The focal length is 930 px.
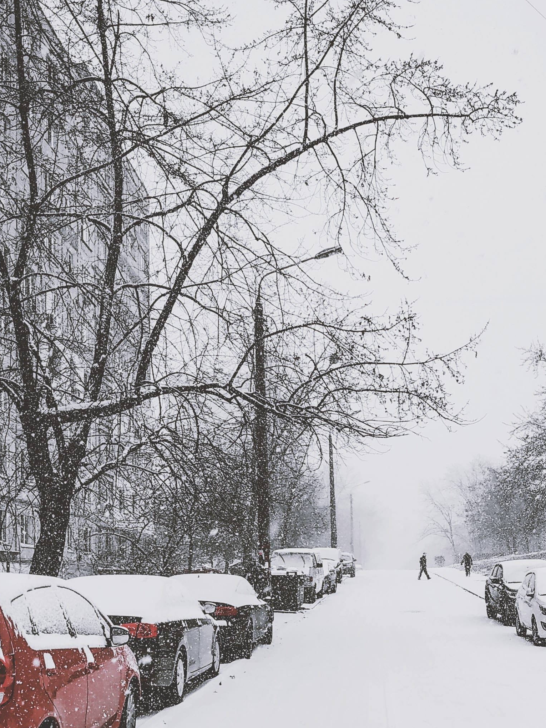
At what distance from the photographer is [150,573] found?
19.5 m

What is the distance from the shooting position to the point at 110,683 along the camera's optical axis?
26.0ft

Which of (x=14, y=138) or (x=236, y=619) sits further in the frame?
(x=236, y=619)

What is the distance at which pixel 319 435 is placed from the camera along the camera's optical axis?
485 inches

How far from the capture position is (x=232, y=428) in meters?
13.2

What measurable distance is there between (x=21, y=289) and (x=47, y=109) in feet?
7.70

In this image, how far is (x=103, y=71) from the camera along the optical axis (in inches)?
489

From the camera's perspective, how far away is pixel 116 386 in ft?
41.3

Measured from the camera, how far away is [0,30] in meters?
10.5

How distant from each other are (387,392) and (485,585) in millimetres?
16839

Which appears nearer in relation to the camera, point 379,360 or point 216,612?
point 379,360

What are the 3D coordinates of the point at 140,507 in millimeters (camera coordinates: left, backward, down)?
(1959, -13711, 2126)

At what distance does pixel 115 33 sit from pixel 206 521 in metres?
6.66

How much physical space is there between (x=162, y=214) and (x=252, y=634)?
8.29 m

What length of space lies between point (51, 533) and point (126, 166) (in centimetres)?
518

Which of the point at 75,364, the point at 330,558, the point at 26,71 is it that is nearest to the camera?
the point at 26,71

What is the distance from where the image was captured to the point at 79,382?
13.5 metres

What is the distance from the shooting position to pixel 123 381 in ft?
42.7

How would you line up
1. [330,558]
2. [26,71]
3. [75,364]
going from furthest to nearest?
[330,558] > [75,364] > [26,71]

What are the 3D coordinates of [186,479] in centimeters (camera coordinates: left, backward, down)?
(119, -1272, 160)

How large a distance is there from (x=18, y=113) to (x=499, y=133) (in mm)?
5840

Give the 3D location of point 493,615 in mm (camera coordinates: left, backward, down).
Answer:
(-5962, -24463, 6802)
